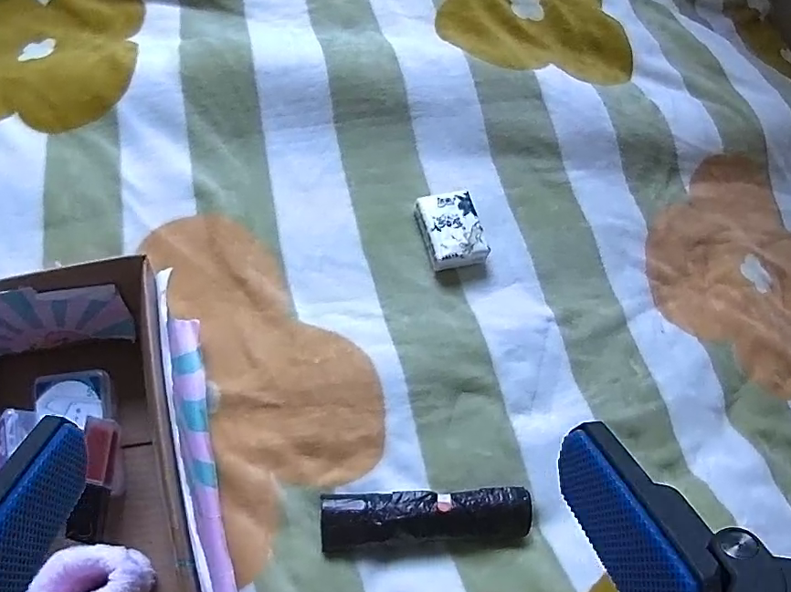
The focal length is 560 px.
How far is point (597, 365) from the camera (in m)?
0.423
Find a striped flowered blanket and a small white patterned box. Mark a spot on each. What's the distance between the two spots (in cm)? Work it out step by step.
Striped flowered blanket: at (231, 95), depth ≈ 50.5 cm
Small white patterned box: at (449, 223), depth ≈ 45.7 cm
Gap in the image plane ≈ 22.7 cm
Depth gap = 50.5 - 45.7 = 4.8 cm
Distance = sqrt(gap in the image plane^2 + depth gap^2) = sqrt(22.7^2 + 4.8^2) = 23.2 cm
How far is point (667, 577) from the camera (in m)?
0.063
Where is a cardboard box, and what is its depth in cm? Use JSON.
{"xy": [33, 346], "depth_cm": 38.3}
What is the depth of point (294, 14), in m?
0.581
